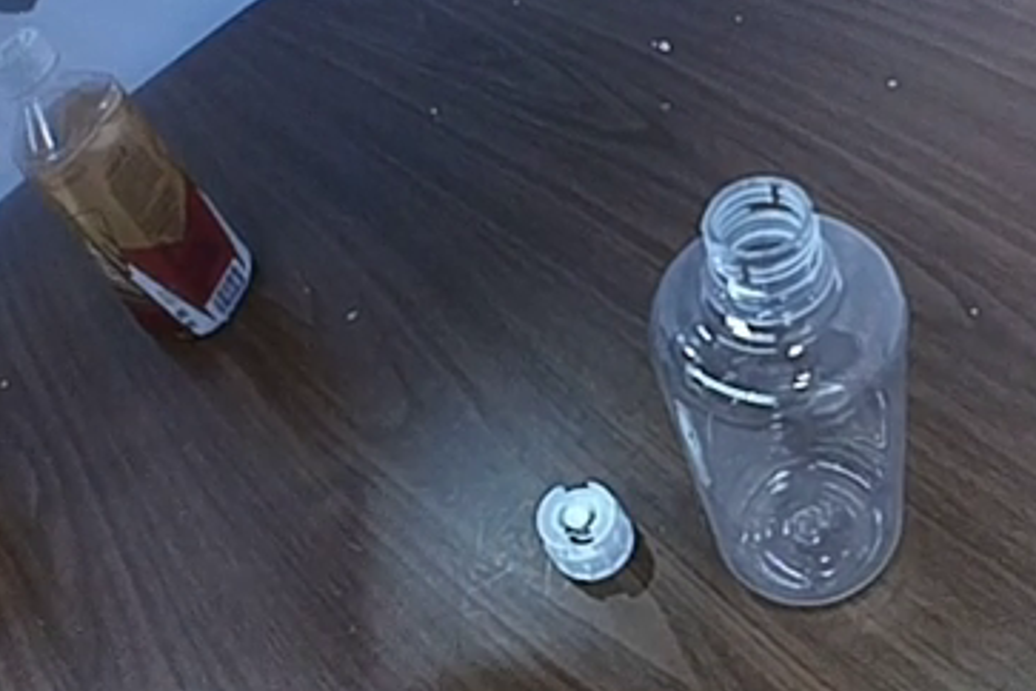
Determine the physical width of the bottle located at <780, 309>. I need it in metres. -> 0.062 m
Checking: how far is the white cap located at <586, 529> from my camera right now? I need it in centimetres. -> 34.5 cm
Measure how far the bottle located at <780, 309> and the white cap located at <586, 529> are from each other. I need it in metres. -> 0.155 m
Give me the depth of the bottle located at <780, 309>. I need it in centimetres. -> 22.7 cm
